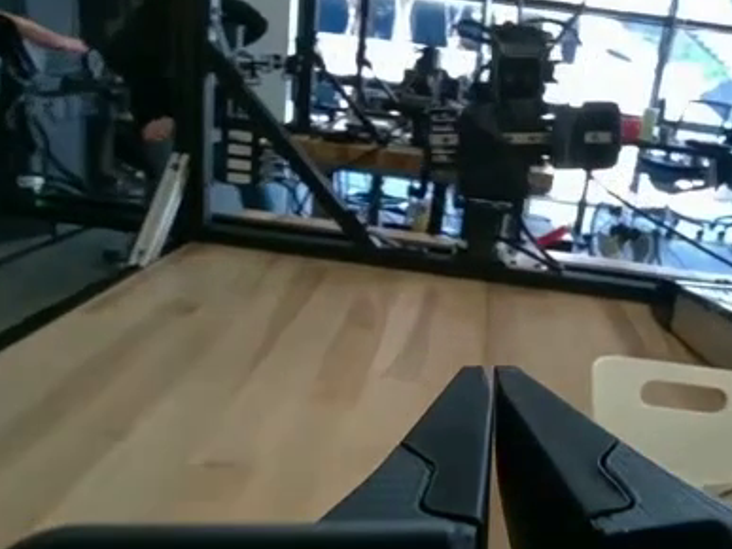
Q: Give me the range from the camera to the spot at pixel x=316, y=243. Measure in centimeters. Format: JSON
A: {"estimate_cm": 78}
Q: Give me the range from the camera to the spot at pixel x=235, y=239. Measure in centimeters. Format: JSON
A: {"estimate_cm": 80}
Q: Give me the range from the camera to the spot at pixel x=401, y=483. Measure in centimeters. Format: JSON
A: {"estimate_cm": 6}
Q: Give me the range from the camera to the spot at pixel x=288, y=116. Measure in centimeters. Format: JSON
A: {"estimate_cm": 197}
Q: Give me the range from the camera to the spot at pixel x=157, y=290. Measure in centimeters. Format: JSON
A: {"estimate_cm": 64}
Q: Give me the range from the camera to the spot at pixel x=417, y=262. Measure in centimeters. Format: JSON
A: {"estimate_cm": 76}
